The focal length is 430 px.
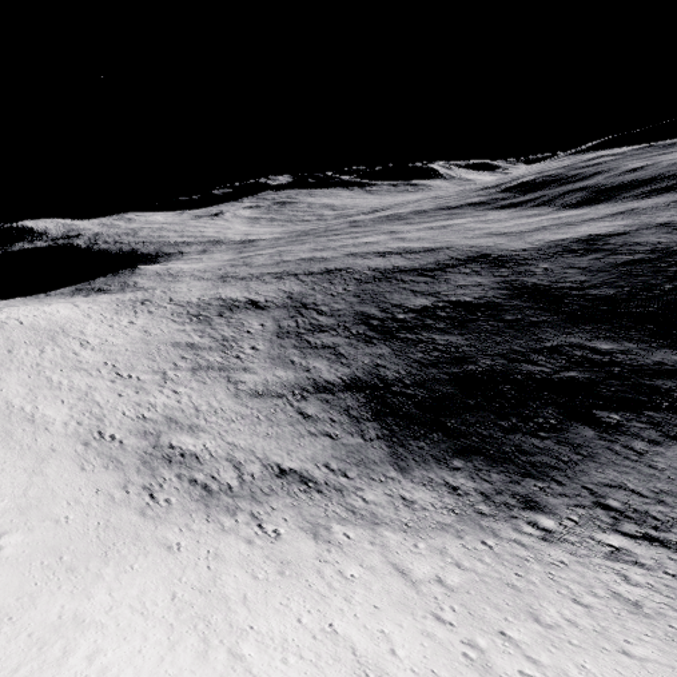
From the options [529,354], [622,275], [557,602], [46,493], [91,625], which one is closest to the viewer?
[91,625]

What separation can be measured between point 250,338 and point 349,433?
23.4m

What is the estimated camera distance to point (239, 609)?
20954 mm

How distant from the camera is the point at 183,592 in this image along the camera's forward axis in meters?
21.9

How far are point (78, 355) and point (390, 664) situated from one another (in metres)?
43.8

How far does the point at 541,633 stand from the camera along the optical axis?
1992 cm

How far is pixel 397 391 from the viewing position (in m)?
44.3

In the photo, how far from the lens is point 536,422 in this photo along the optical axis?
121 ft

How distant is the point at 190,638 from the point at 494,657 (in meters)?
12.8

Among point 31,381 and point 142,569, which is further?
point 31,381

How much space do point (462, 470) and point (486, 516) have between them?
16.2ft

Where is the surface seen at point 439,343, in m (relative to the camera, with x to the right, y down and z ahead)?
(11.99, 0.59, 51.76)

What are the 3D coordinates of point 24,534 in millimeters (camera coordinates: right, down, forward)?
(-17695, 11031, 23673)

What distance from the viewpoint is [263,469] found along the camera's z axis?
33845 millimetres

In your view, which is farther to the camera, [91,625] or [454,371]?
[454,371]

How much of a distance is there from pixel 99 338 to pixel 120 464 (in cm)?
2638

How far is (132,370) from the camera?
4572 centimetres

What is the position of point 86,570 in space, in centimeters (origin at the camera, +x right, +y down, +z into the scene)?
(-1325, 1214, 2224)

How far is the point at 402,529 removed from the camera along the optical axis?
93.4ft

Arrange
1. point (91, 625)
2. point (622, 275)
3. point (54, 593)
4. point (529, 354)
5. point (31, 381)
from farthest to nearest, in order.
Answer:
1. point (622, 275)
2. point (529, 354)
3. point (31, 381)
4. point (54, 593)
5. point (91, 625)

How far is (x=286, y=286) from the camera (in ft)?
255

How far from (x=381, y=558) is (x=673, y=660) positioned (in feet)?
43.1
